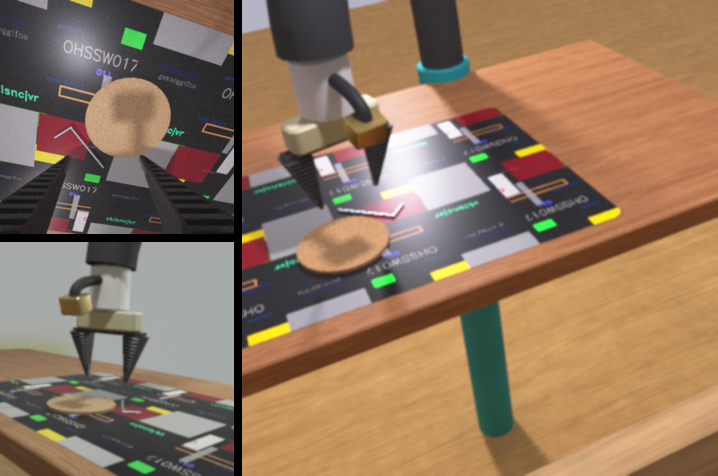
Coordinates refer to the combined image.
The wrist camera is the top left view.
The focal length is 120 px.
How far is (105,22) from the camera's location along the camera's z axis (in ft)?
0.360

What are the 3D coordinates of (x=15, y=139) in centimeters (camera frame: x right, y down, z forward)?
(-13.1, 3.0, 13.5)

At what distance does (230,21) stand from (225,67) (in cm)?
4.2

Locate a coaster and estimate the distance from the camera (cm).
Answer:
(128, 117), 14.1 cm

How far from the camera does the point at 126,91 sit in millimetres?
131

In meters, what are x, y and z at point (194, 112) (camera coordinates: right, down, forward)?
(0.092, -0.005, 0.155)

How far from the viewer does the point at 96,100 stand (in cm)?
12.9

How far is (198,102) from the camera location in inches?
5.94

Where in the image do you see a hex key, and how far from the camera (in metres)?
[81, 140], 0.144 metres

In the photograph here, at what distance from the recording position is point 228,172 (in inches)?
7.74

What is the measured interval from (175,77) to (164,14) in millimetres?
60

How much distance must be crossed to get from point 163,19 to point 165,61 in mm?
37

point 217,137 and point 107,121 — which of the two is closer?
point 107,121

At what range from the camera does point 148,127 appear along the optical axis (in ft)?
0.489

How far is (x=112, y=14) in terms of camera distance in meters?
0.109

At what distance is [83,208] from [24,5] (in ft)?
0.888

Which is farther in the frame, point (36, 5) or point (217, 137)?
point (217, 137)

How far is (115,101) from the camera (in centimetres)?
13.3
